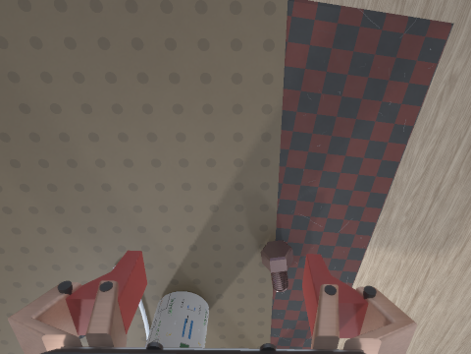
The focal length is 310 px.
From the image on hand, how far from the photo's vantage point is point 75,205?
272mm

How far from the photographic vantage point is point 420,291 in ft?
4.22

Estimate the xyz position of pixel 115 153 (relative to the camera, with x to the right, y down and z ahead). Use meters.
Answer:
(-0.093, -0.018, 0.248)

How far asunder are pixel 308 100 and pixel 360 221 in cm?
12.5

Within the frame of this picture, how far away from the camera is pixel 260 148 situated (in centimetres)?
24.2

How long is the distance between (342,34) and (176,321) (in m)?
0.27

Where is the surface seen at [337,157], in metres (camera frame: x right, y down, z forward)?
(0.083, -0.016, 0.244)

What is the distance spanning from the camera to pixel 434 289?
4.196ft

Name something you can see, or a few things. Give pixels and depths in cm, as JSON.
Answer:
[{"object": "bolt", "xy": [278, 262], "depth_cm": 26.5}]

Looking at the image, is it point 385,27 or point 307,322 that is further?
point 307,322

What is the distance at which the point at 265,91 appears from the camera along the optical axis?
0.22m

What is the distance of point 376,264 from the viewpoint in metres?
1.22

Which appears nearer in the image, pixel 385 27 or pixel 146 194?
pixel 385 27

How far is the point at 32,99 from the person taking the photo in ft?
0.75

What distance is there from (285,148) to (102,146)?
0.14m

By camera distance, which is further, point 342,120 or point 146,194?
point 146,194

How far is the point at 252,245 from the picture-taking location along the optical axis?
0.29 metres

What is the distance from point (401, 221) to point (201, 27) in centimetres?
114.9
